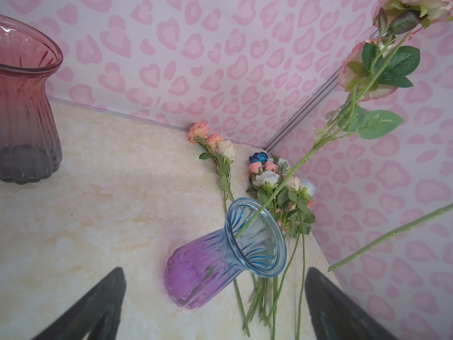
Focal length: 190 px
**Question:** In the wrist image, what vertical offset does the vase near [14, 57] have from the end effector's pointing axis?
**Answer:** 9.9 cm up

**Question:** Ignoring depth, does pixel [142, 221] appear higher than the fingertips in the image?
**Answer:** yes

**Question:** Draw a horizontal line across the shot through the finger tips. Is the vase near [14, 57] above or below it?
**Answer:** above

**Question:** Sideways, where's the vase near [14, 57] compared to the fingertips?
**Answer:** 25.4 cm to the left

